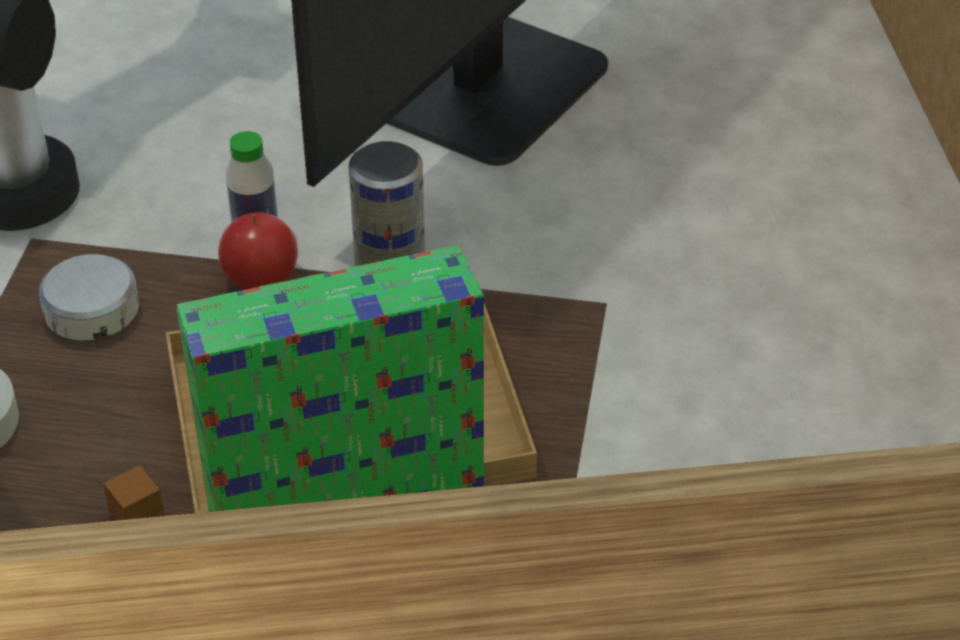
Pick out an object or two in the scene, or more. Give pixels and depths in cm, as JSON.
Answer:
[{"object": "bottle", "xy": [249, 177], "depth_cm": 167.7}, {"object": "cube", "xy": [133, 496], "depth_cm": 146.6}]

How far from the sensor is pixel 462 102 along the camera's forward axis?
1.881 metres

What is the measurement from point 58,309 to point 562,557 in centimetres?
81.6

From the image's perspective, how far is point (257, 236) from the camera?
164.6 cm

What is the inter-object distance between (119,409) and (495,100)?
0.536 metres

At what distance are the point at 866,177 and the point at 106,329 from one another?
0.745 metres

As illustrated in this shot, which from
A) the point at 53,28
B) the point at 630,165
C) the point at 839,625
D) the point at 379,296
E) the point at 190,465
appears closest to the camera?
the point at 839,625

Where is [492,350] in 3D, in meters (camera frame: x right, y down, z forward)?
(0.011, 0.027, 1.614)

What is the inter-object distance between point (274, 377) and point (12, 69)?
1.772ft

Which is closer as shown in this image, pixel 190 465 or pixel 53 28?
pixel 190 465

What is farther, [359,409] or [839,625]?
[359,409]

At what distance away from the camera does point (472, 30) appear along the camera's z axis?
1.817m

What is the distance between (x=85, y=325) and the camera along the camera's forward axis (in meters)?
1.623

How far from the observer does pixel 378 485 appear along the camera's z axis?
1351 millimetres

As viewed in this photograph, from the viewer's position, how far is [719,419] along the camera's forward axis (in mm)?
1572

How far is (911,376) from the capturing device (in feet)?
5.278

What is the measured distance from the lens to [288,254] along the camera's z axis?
165.8 cm

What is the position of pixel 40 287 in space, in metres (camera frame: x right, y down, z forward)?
(-0.392, -0.029, 1.645)
